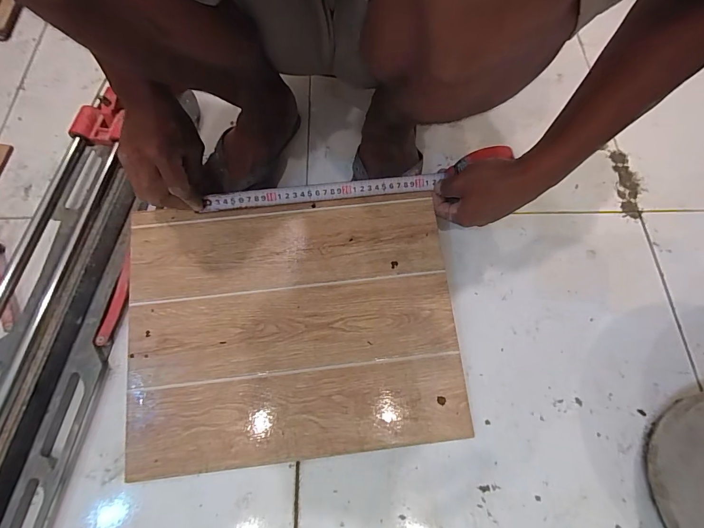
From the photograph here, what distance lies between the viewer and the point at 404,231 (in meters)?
0.470

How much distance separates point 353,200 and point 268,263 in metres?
0.139

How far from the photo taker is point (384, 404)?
16.60 inches

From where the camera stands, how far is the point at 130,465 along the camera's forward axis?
40.3 cm

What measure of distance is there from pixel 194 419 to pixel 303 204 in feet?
0.954

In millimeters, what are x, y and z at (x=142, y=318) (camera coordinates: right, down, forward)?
(-256, 67, 437)

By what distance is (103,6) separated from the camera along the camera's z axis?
0.211m

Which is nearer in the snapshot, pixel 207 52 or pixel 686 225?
pixel 207 52

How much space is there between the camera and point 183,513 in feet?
1.285

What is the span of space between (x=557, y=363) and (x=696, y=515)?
17.2cm

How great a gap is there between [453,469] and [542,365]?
0.169 metres

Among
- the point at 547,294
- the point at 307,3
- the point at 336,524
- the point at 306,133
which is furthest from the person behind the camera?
the point at 306,133

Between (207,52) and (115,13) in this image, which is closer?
(115,13)

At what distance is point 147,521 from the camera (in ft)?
1.275

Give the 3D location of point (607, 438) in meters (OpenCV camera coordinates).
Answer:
(0.301, 0.205, 0.421)

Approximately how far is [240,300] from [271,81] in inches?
11.35

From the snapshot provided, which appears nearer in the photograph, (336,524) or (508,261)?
(336,524)

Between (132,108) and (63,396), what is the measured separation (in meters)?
0.343

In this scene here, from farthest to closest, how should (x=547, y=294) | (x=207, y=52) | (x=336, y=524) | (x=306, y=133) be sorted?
(x=306, y=133)
(x=547, y=294)
(x=336, y=524)
(x=207, y=52)

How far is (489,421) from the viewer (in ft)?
1.409

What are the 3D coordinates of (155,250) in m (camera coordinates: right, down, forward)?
(-0.252, -0.017, 0.458)

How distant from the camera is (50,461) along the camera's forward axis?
1.331 ft

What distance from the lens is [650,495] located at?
0.398 metres
